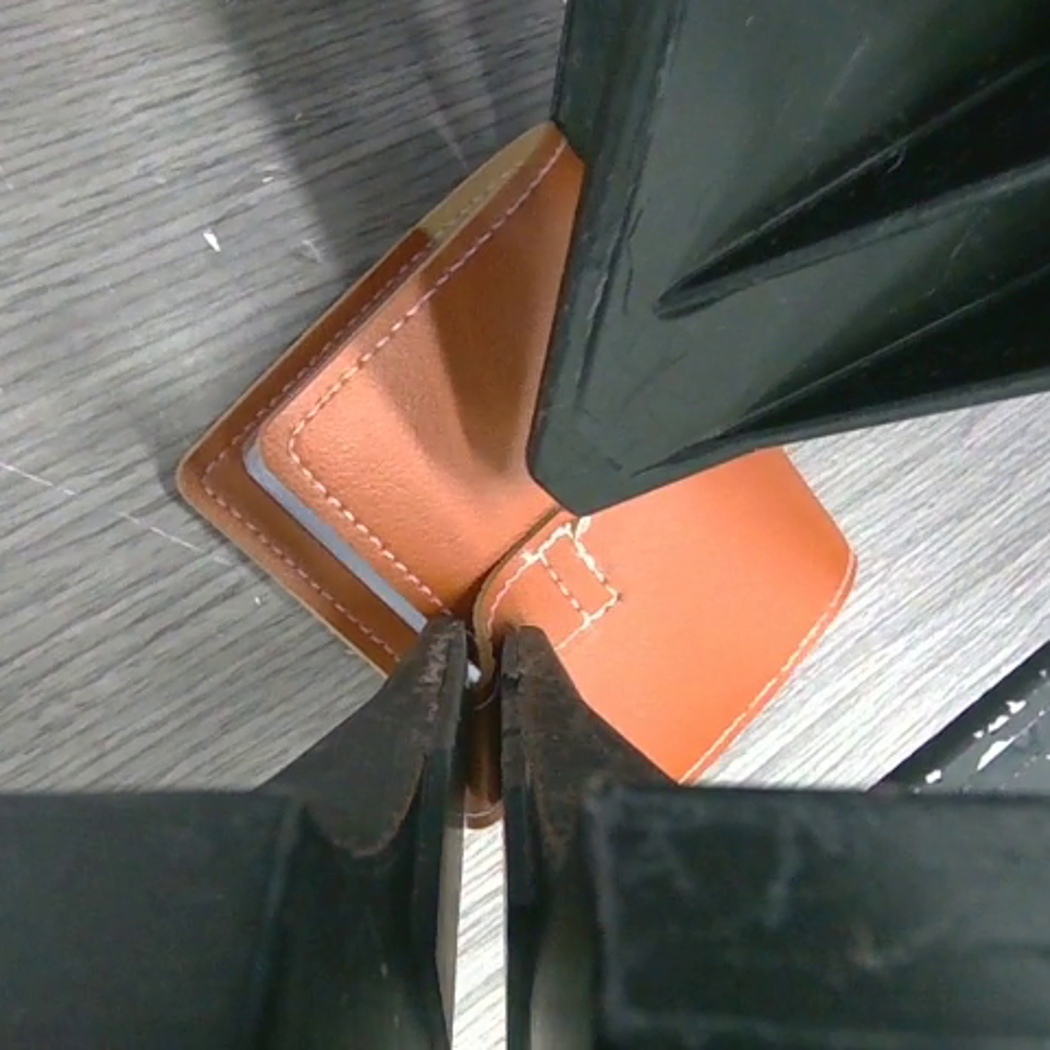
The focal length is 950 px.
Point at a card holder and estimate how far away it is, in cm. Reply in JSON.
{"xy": [359, 480], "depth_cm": 13.2}
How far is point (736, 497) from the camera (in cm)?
16.1
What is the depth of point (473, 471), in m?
0.140
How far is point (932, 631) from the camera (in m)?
0.234
